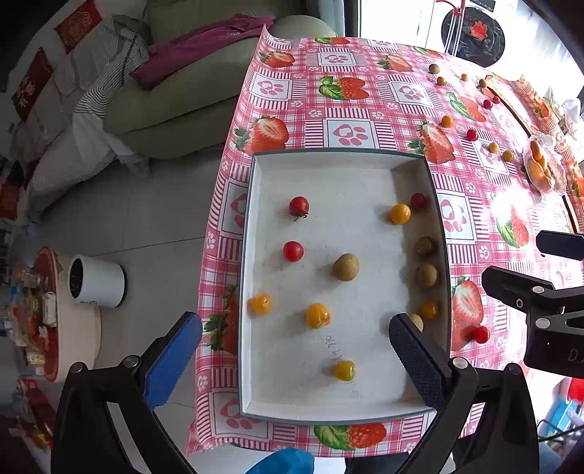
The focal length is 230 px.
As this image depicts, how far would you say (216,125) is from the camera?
75.3 centimetres

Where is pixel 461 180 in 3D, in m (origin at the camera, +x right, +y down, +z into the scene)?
(0.237, -0.097, 0.245)

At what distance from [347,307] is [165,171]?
1190 millimetres

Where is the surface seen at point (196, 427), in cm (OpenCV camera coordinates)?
(-10.3, 18.8, 16.5)

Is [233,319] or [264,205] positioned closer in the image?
[233,319]

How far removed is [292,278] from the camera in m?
0.24

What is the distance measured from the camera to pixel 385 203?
247 mm

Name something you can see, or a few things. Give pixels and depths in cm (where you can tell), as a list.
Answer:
- white tray [339, 175]: 26.3 cm
- green sofa [182, 91]: 58.6 cm
- white cup [97, 280]

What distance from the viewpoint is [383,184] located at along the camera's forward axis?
254 mm

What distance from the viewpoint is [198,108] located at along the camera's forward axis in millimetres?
667

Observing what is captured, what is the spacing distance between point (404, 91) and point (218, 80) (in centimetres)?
61.8

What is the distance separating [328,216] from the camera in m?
0.25

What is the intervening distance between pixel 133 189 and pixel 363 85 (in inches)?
50.53

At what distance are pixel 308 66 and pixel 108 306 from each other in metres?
1.25

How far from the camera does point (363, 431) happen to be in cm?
18.5

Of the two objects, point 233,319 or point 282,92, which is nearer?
point 233,319

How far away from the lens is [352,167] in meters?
0.26

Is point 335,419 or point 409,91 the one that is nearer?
point 335,419
